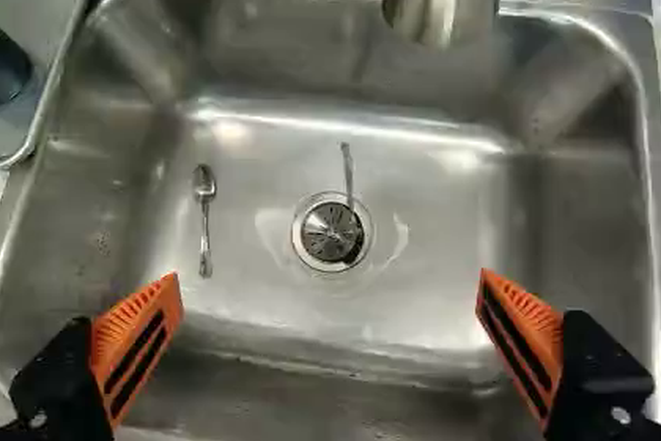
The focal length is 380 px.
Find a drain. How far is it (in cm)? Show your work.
Pixel: (331, 235)
Edges: (331, 192), (331, 271)
Span in pixels = 271 - 192 = 79 px
Physical span ≈ 11.2 cm
Depth = focal length * physical span / span in pixels = 380 * 11.2 / 79 = 53.9 cm
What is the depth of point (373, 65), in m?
0.460
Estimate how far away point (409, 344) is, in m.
0.493
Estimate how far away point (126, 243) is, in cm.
47.8
